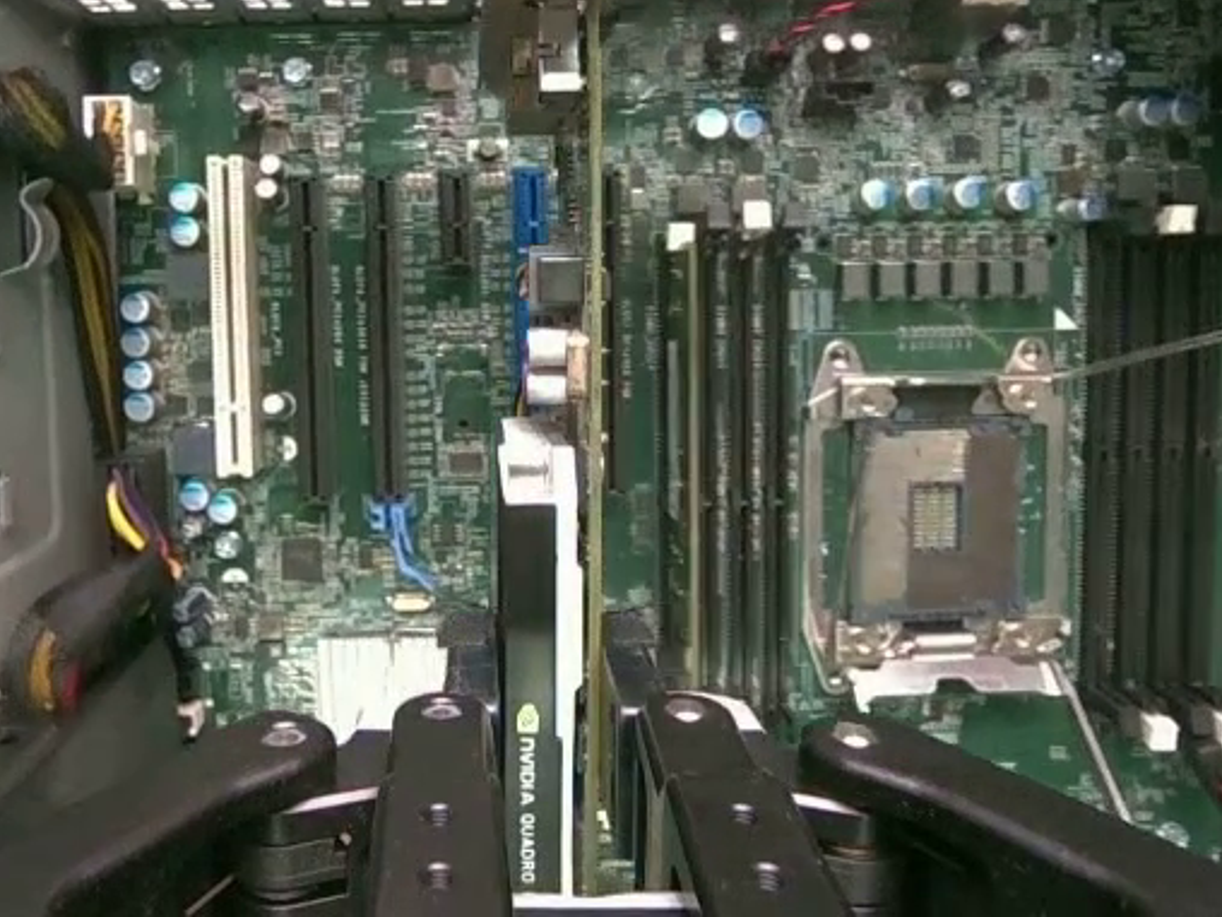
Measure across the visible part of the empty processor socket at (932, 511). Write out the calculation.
Actual size ≈ 8.3 cm
Endpoints: (929, 369), (937, 655)
Size in the image = √((937 − 929)² + (655 − 369)²) = 286 px
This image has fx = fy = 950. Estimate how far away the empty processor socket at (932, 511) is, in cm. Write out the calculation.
Depth = focal length × actual size / size in the image = 950 × 8.3 / 286 = 27.6 cm
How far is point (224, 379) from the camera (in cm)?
25.5
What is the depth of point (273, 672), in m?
0.273
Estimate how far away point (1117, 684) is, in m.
0.275
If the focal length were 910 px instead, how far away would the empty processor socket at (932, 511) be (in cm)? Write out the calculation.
Depth = focal length × actual size / size in the image = 910 × 8.3 / 286 = 26.4 cm
